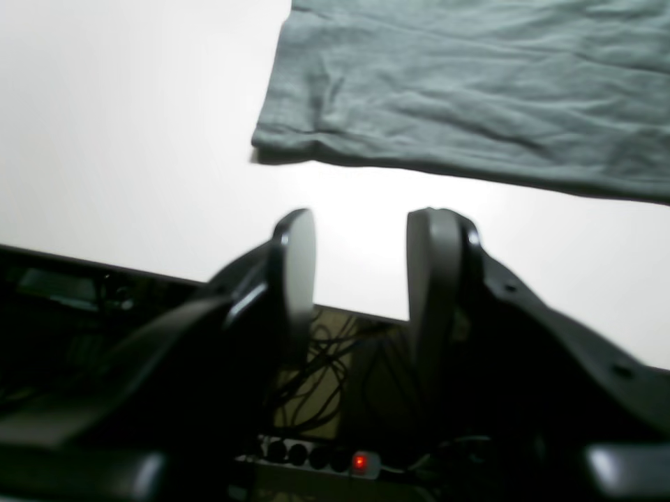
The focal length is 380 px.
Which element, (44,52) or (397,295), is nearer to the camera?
(397,295)

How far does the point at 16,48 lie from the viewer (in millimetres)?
247

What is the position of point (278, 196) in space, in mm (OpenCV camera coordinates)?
(-28, -27, 197)

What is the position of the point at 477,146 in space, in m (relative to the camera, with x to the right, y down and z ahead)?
(0.078, -0.057, 0.202)

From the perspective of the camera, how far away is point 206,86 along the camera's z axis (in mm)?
229

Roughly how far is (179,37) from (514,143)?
213mm

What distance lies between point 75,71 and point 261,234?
6.31 inches

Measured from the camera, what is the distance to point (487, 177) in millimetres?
196

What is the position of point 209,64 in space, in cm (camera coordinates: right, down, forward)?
(-7.4, -11.2, 23.6)

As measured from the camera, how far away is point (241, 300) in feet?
0.28

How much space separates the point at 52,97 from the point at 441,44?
9.08 inches

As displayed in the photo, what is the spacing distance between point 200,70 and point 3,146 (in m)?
0.11

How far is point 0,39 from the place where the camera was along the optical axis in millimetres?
252

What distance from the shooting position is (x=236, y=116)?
22.0cm

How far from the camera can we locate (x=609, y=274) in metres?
0.17

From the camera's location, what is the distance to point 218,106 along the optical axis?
22.3 cm

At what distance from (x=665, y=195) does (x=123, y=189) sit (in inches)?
11.07

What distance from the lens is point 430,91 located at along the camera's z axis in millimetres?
218

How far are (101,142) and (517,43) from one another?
9.89 inches
